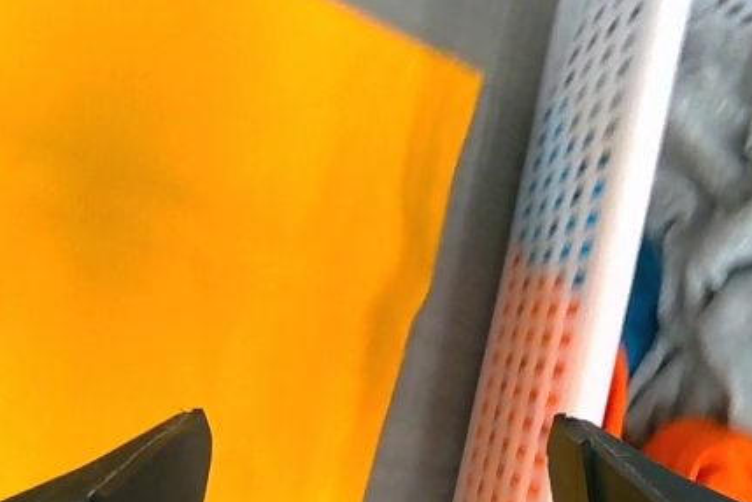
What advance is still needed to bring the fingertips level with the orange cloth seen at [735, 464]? Approx. 35 mm.
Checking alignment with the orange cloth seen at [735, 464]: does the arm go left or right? Right.
